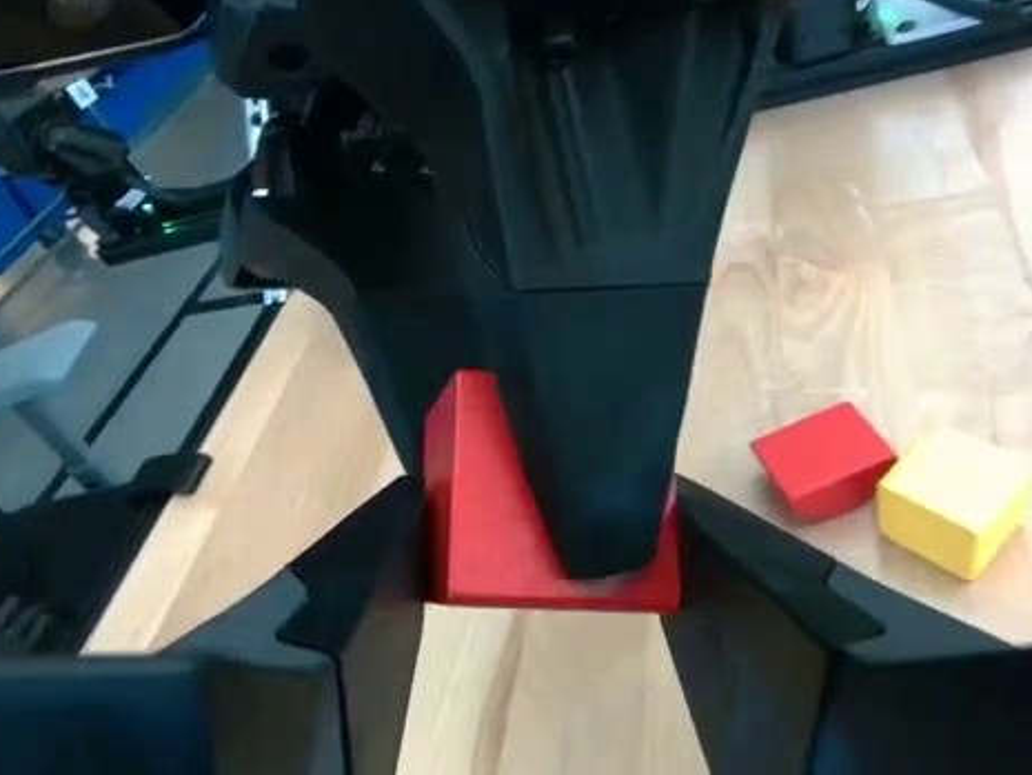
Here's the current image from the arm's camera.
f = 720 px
A grasp on the red block near [826, 456] requires a jaw opening of about 3.9 cm.
The depth of the red block near [826, 456] is 24.6 cm.
